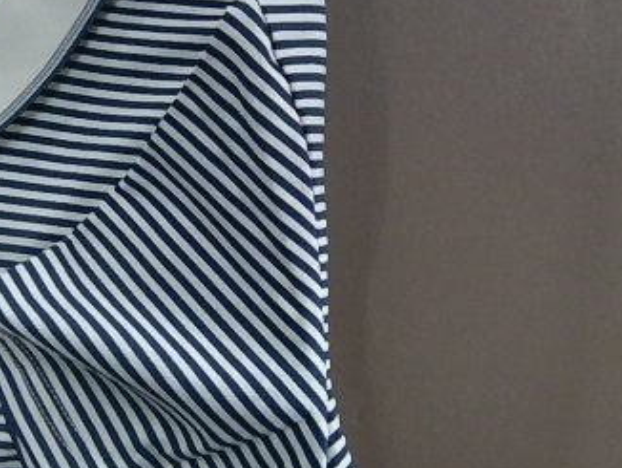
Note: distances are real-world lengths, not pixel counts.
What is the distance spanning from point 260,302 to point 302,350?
0.02 meters

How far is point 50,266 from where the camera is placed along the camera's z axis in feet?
1.05

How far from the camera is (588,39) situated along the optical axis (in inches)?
12.76

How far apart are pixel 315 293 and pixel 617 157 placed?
11.6 centimetres

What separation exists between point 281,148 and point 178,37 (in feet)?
0.23

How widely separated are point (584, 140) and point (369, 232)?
0.08 meters

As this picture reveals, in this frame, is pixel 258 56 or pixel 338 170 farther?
pixel 338 170

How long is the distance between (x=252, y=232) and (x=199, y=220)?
0.02 m

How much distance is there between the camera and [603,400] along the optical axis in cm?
31.4

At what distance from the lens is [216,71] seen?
30.6 cm

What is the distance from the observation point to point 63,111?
1.109 ft

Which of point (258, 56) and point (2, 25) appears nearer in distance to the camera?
point (258, 56)

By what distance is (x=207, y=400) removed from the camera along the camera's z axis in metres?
0.30

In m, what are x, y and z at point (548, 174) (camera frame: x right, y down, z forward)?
(0.084, -0.021, 0.322)

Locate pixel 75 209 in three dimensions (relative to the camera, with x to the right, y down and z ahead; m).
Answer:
(-0.091, -0.010, 0.333)

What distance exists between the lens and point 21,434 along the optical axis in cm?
31.8

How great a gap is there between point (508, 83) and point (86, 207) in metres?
0.16

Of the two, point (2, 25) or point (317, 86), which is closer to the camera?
point (317, 86)

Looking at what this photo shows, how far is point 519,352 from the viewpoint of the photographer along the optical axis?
0.32m

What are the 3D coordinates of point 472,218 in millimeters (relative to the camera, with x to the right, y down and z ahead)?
(57, -6, 323)

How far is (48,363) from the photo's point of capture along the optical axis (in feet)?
1.06
